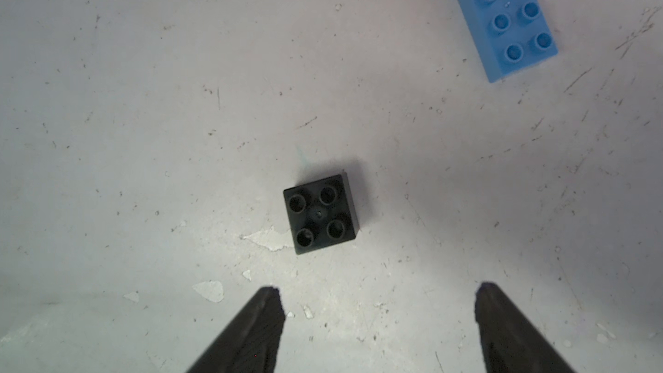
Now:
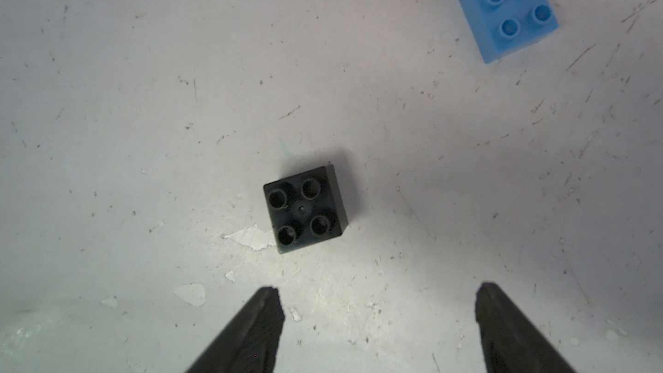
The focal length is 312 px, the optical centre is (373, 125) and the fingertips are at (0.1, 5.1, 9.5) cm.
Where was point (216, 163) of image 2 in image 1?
[236, 168]
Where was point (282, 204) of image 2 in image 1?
[302, 209]
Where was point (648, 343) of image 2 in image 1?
[635, 346]
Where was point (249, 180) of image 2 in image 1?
[267, 184]
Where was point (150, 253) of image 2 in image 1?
[171, 251]
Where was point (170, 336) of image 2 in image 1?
[189, 330]
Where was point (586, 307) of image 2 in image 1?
[579, 311]
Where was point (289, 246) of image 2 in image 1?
[307, 248]
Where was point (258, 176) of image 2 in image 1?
[276, 181]
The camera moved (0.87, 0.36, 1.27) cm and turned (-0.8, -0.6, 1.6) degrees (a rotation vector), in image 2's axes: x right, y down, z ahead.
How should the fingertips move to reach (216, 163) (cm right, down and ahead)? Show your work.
Same point in image 1: (236, 168)
Lens distortion: small
Corrected for the turn = (236, 168) rotated by (0.8, 0.6, -1.6) degrees = (241, 167)
Shift in x = 241 − 216 = 25 px
Pixels from centre = 241 − 373 = -132 px
Depth = (focal length × move right − pixels from centre × move ahead) ÷ shift = (312 × 0.87 − (-132) × 1.27) ÷ 25 = (271.44 − (-167.64)) ÷ 25 = 439.08 ÷ 25 = 17.6 cm
Right of the camera ≈ -8.9 cm
Down from the camera ≈ 2.0 cm
Offset = (right, down, depth) − fingertips = (-8.9, 2.0, 17.6) − (0.1, 5.1, 9.5) = (-9.0, -3.1, 8.1) cm
Between the fingers? no
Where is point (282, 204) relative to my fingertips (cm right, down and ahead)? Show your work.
Same point in image 1: (302, 209)
Lens distortion: small
Corrected for the turn = (302, 209) rotated by (0.8, 0.6, -1.6) degrees = (308, 206)
Shift in x = 308 − 282 = 26 px
Pixels from centre = 308 − 373 = -65 px
Depth = (focal length × move right − pixels from centre × move ahead) ÷ shift = (312 × 0.87 − (-65) × 1.27) ÷ 26 = (271.44 − (-82.55)) ÷ 26 = 353.99 ÷ 26 = 13.6 cm
Right of the camera ≈ -4.0 cm
Down from the camera ≈ 3.2 cm
Offset = (right, down, depth) − fingertips = (-4.0, 3.2, 13.6) − (0.1, 5.1, 9.5) = (-4.1, -1.9, 4.1) cm
Between the fingers? no
